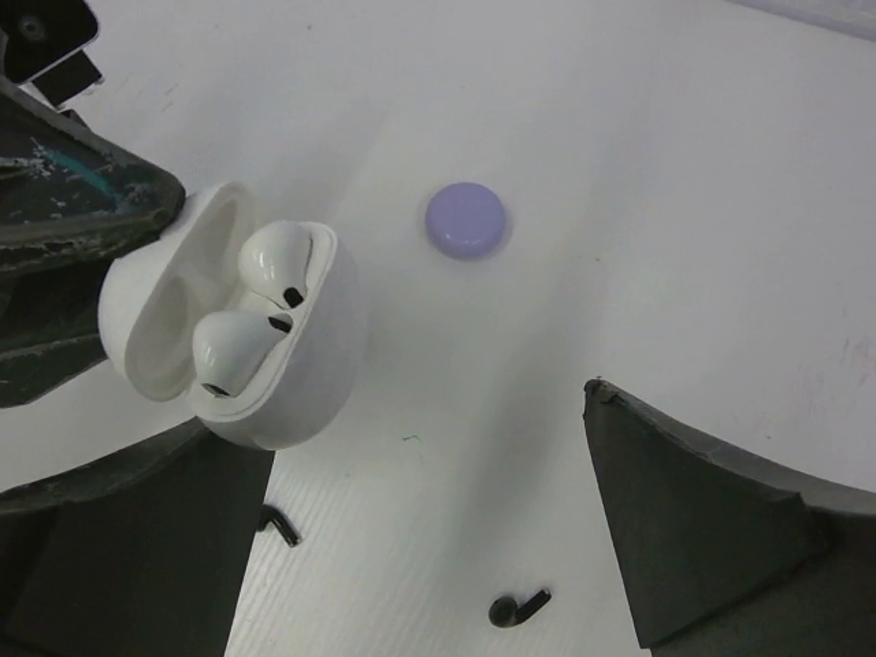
If I pad the canvas so the white earbud at 233,341 ends up centred, which side needs no padding, right or left? -> right
Suppose the lilac puck and the white earbud at 233,341 were shifted, keeping their distances from the camera, so it looked straight through both. Which would be at the back, the white earbud at 233,341 or the lilac puck? -> the lilac puck
To get the white earbud at 233,341 sharp after focusing on the lilac puck, would the focus have to move farther out? -> no
Counting pixel columns from the left edge, does the lilac puck sit in a higher-numbered column than the white earbud at 233,341? -> yes
